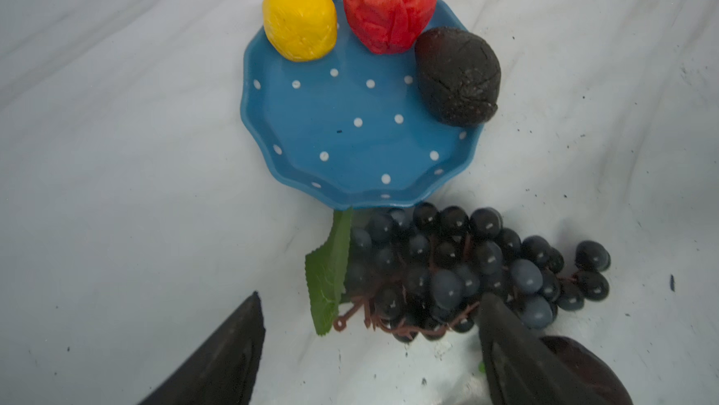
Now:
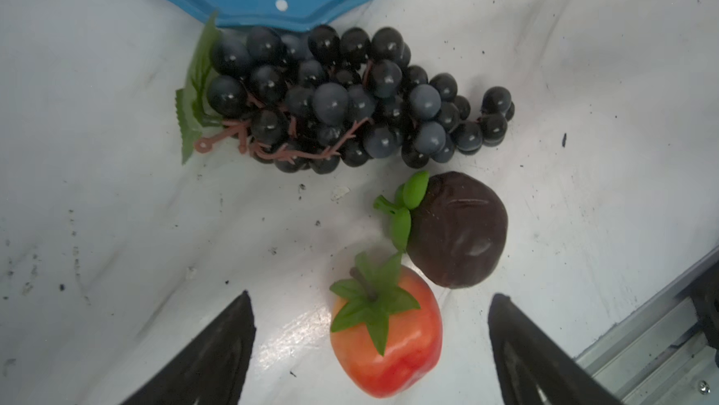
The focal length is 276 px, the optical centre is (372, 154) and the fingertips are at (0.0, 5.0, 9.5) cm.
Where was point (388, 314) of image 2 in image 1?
out of view
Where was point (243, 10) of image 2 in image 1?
[358, 188]
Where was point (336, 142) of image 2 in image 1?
[450, 320]
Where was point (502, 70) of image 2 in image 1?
[588, 211]
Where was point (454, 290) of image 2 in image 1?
out of view
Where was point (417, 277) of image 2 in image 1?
out of view
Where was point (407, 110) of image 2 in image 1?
[507, 278]
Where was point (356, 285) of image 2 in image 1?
out of view
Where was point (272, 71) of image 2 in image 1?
[389, 251]
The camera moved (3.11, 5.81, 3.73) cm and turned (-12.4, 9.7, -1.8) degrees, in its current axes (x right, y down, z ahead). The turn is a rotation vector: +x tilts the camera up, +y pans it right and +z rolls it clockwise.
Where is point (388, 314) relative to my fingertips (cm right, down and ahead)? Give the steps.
In image 1: out of view, so can't triangulate
Depth ≈ 12.9 cm
Right of the camera ≈ 0.7 cm
Down from the camera ≈ 7.0 cm
Offset = (right, down, depth) - fingertips = (0.7, 7.0, 12.9) - (0.0, 5.0, 9.5) = (0.7, 2.0, 3.4) cm
Between the fingers? no
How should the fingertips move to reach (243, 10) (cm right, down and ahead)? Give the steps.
In image 1: (358, 188)
Lens distortion: small, but non-square pixels can throw off triangulation
Depth ≈ 16.4 cm
Right of the camera ≈ -7.6 cm
Down from the camera ≈ -8.0 cm
Offset = (right, down, depth) - fingertips = (-7.6, -8.0, 16.4) - (0.0, 5.0, 9.5) = (-7.6, -13.0, 6.9) cm
Between the fingers? no
